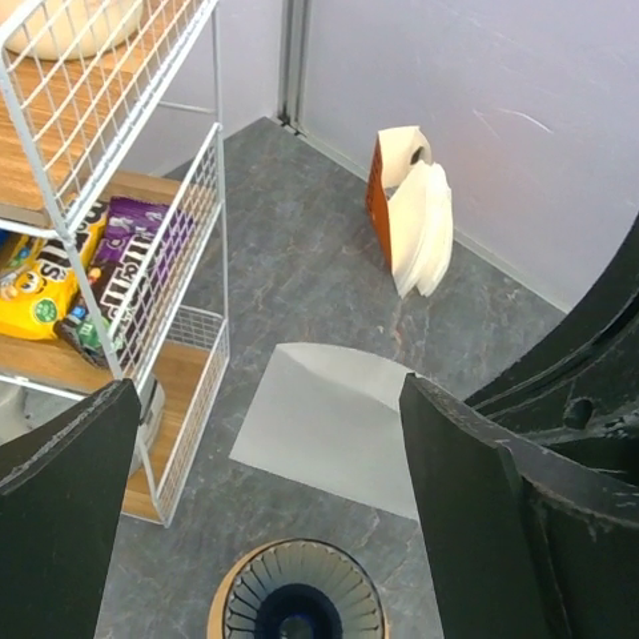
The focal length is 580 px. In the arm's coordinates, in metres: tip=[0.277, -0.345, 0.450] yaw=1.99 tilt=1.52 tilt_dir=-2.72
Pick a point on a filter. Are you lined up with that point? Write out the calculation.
Filter: at (296, 593)
Going straight down, the gripper lands at: (259, 608)
Offset right in the picture ~ 0.025 m
Offset up in the picture ~ 0.012 m
Picture right, in the arm's axes = (cos(yaw), sin(yaw)) = (cos(1.99), sin(1.99)) = (-0.407, 0.913)
Picture up, in the arm's axes = (-sin(yaw), cos(yaw)) = (-0.913, -0.407)
Move = offset right * picture right + offset up * picture up = 0.025 * (-0.407, 0.913) + 0.012 * (-0.913, -0.407) = (-0.021, 0.018) m
New position = tip + move = (0.277, -0.345) + (-0.021, 0.018) = (0.256, -0.327) m
Distance to move = sqrt((-0.021)**2 + 0.018**2) = 0.028 m
Lined up (within 0.02 m)? 0.028 >= 0.02, so no
